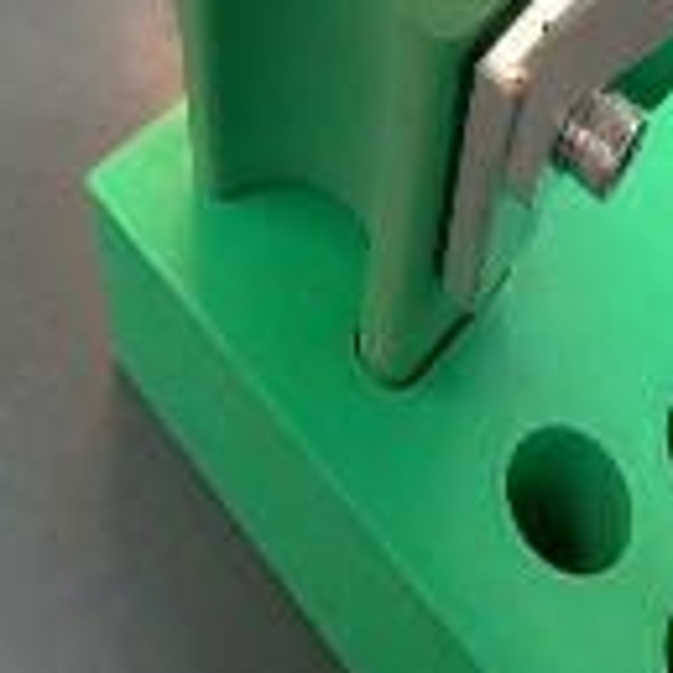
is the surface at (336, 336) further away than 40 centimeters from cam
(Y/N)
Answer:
N
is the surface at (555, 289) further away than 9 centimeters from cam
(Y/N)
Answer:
Y
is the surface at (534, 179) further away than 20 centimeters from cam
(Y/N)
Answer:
N
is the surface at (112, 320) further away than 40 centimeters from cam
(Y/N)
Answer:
N
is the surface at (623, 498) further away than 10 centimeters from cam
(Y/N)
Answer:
Y
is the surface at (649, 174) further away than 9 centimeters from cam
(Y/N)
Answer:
Y
